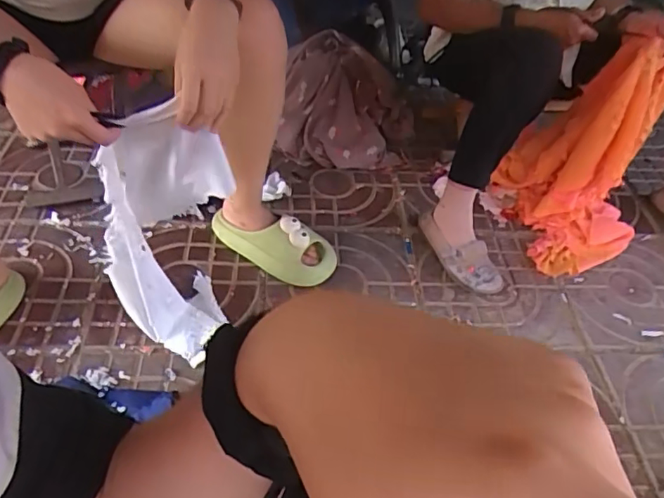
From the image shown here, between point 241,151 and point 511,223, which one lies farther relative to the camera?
point 511,223

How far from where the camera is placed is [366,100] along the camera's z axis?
4.034 ft

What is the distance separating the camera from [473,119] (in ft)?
3.506

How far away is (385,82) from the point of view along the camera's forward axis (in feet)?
4.060

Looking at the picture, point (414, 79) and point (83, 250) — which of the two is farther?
point (414, 79)

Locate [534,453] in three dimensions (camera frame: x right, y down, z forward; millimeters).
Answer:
(44, 44, 119)

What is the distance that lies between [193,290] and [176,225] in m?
0.168

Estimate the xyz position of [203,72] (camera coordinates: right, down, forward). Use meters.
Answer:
(-0.133, -0.183, 0.571)

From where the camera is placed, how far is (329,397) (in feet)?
0.495

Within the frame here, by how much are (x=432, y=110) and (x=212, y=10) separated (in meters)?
0.841

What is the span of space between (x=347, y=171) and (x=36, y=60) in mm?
811

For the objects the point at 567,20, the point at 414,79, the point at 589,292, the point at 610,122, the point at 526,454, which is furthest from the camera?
the point at 414,79

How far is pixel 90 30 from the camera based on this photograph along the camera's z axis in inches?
31.34

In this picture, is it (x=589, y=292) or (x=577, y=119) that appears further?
(x=589, y=292)

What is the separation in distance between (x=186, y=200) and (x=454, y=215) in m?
0.599

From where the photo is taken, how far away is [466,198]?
3.627ft

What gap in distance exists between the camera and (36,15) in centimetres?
72.9

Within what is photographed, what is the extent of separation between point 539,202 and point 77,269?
3.157 feet

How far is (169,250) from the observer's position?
1.102 metres

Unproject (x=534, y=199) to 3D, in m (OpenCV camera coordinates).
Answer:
(0.459, -0.112, 1.244)

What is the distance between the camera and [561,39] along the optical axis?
89.8cm

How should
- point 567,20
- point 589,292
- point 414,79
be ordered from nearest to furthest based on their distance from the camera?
point 567,20
point 589,292
point 414,79

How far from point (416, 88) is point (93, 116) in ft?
3.177
